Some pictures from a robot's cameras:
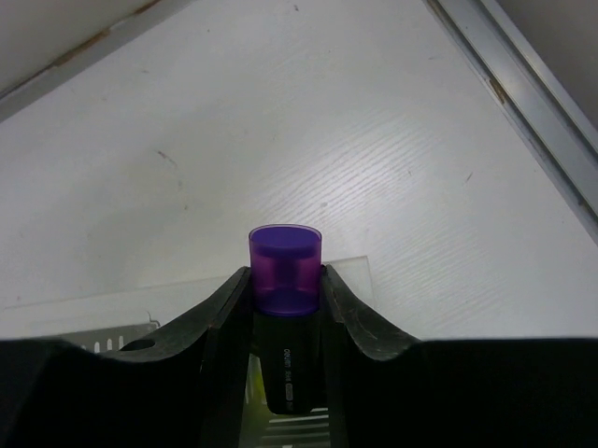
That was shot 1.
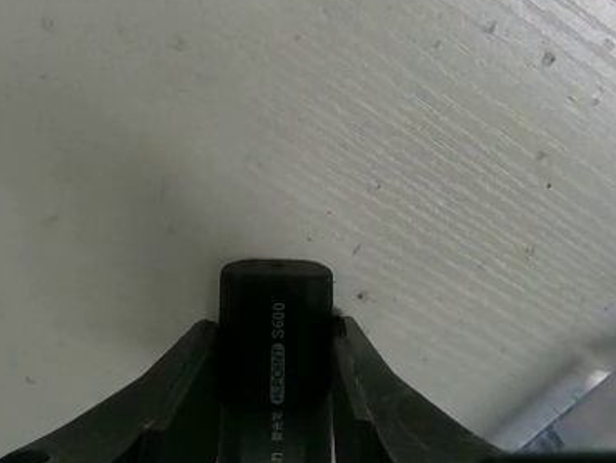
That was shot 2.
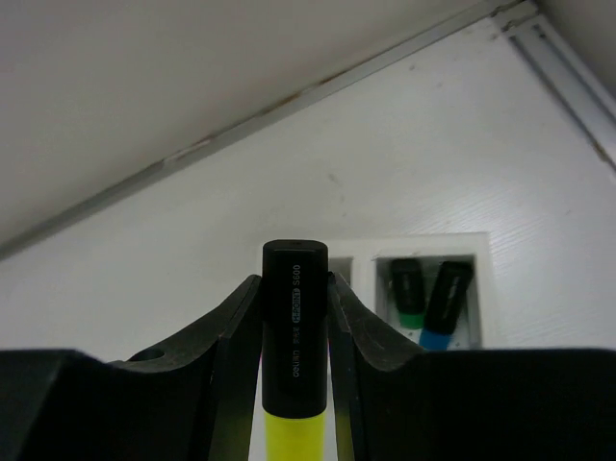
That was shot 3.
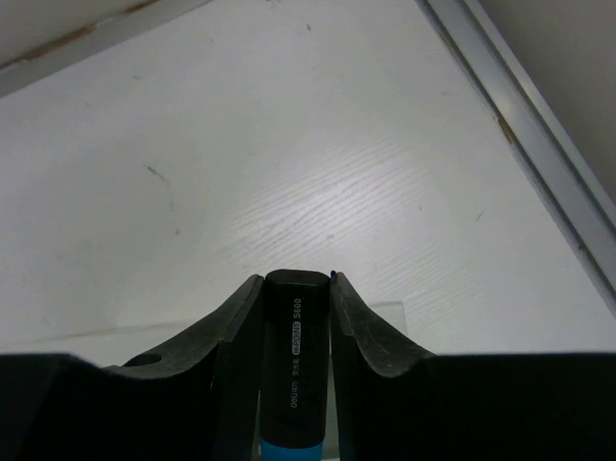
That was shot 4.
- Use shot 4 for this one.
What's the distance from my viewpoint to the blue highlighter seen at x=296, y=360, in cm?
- Roughly 14.6 cm.
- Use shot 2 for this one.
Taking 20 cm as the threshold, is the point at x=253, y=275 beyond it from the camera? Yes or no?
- no
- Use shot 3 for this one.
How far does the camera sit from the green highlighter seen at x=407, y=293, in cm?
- That's 29.9 cm.
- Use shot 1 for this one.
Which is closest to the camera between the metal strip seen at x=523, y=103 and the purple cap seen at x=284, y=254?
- The purple cap is closer to the camera.
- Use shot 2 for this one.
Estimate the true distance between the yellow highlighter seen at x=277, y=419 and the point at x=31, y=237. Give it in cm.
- Roughly 6.7 cm in a straight line.
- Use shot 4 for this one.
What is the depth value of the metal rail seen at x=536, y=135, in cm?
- Around 33.0 cm.
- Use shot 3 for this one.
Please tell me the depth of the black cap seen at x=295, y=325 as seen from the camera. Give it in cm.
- Approximately 13.9 cm.
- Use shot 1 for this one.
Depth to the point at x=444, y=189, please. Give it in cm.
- It's roughly 28.7 cm from the lens.
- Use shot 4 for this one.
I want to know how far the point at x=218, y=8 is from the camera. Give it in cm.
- The depth is 33.9 cm.
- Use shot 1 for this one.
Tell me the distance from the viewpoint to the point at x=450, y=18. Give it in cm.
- 30.7 cm.
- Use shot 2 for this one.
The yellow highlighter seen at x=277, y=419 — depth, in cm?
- Approximately 14.0 cm.
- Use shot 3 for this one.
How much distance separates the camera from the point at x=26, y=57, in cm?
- Roughly 38.1 cm from the viewpoint.
